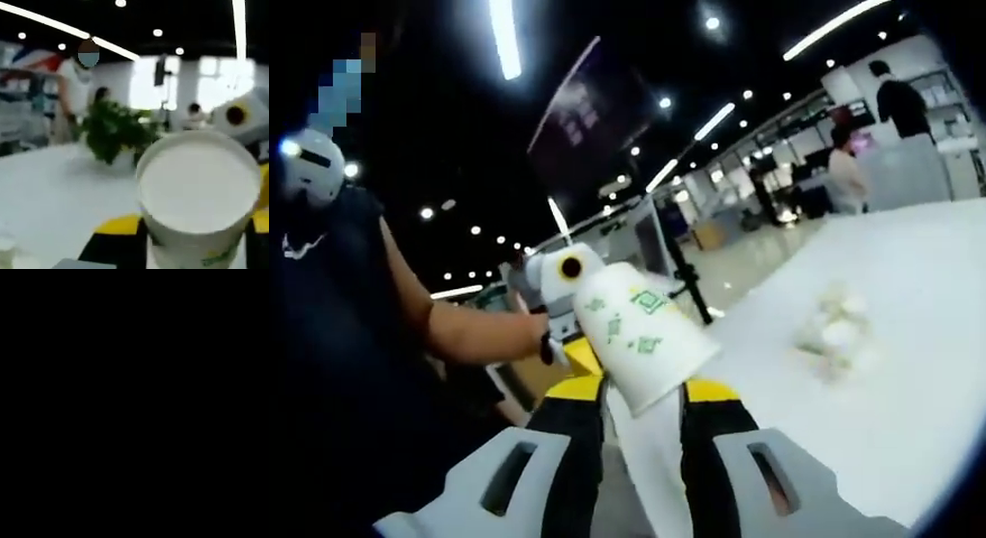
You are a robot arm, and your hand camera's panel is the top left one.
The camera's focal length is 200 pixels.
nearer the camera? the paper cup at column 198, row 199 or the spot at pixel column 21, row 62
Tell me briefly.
The paper cup at column 198, row 199 is nearer.
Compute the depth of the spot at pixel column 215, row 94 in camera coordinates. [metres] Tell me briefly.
Roughly 4.97 m.
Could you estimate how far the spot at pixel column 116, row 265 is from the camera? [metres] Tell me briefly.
Its depth is about 0.07 m.
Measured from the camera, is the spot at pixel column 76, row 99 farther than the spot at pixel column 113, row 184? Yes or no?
yes
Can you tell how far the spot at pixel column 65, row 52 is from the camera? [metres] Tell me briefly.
It's about 5.47 m away.
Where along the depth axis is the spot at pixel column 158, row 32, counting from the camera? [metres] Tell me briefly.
4.12 m or so.
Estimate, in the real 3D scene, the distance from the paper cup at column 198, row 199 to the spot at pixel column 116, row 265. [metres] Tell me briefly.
I get 0.04 m.
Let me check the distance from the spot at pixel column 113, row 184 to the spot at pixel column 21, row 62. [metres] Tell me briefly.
My estimate is 5.24 m.
